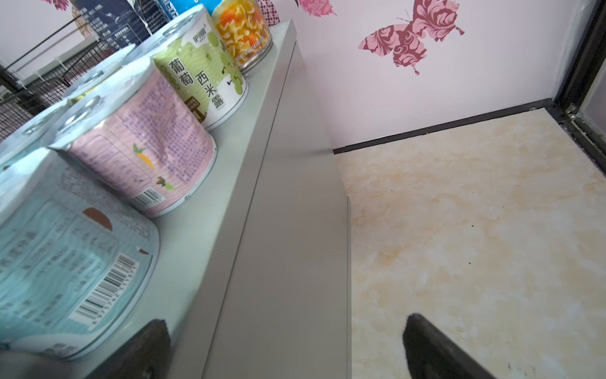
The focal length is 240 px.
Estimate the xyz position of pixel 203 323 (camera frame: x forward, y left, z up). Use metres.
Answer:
(0.105, 0.045, -0.055)

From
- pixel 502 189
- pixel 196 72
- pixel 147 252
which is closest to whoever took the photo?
pixel 147 252

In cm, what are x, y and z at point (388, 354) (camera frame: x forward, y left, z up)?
(36.1, -12.0, -22.0)

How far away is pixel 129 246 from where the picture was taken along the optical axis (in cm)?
11.6

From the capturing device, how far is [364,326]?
391 millimetres

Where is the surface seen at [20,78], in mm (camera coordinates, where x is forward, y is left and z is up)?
(565, 718, 264)

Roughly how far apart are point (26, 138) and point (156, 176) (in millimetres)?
110

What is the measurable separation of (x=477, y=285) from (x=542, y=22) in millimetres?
454

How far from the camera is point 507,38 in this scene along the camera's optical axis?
49.0 centimetres

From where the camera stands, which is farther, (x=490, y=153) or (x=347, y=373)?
(x=490, y=153)

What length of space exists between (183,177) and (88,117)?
0.054m

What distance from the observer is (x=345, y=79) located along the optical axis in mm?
561

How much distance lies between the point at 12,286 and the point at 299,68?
0.949 feet

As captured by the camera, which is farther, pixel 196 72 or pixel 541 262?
pixel 541 262

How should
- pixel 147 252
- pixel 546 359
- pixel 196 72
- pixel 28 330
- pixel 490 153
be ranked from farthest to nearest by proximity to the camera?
pixel 490 153 → pixel 546 359 → pixel 196 72 → pixel 147 252 → pixel 28 330

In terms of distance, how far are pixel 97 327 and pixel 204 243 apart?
0.056m

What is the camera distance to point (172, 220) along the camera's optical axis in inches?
5.61

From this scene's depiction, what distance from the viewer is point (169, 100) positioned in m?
0.135

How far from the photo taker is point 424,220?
0.461 meters

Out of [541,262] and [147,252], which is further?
[541,262]

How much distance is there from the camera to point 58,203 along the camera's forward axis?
0.092m

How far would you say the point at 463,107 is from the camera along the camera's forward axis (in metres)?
0.583

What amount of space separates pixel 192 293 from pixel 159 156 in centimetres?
7.2
